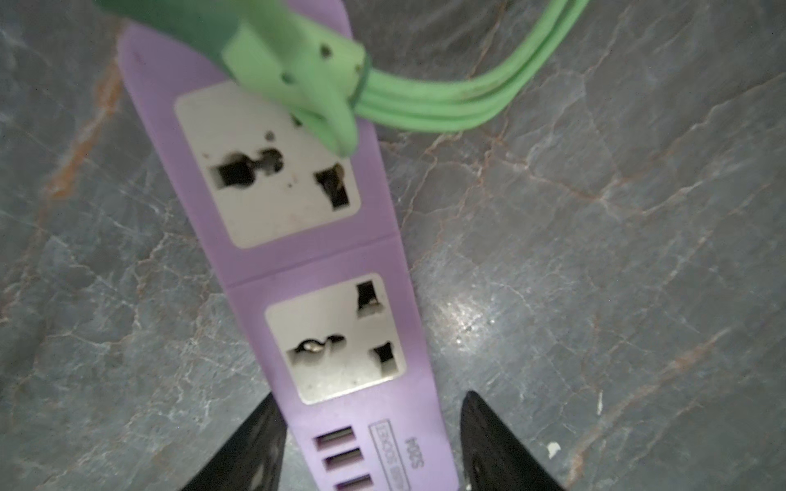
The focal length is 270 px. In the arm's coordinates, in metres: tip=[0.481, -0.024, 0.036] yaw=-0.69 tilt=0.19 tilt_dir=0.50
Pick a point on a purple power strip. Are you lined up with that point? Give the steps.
Purple power strip: pixel (391, 415)
Spot straight below the gripper: (374, 401)
Offset right in the image ≈ 0.006 m
Offset up in the image ≈ -0.003 m
Image right, in the arm's axes = (cos(yaw), sin(yaw)) = (cos(-0.69), sin(-0.69)) = (0.771, -0.637)
Image up, in the arm's axes = (-sin(yaw), cos(yaw)) = (0.637, 0.771)
Move = offset right * image right + offset up * image up = 0.006 * (0.771, -0.637) + (-0.003) * (0.637, 0.771) = (0.003, -0.006) m
New position = tip + move = (0.481, -0.024) + (0.003, -0.006) = (0.484, -0.030) m
Distance to move = sqrt(0.003^2 + (-0.006)^2) = 0.007 m
Lined up (within 0.02 m)? 0.007 < 0.02, so yes
